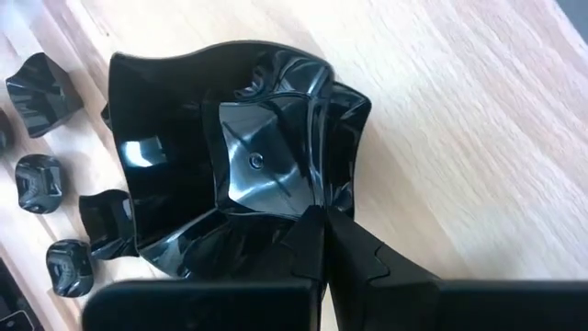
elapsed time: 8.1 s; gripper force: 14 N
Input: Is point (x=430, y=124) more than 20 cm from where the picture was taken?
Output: yes
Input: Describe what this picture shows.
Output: A black gripper reaches toward a stack of glossy black square dishes on a pale wooden surface, with several smaller shiny black pieces to the left.
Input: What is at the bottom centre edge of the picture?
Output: It is the black gripper, with its fingers pointing up into the scene.
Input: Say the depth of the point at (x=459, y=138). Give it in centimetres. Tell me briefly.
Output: Around 28 cm.
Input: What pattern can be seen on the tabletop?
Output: Wood grain
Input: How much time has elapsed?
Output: 8.1 s
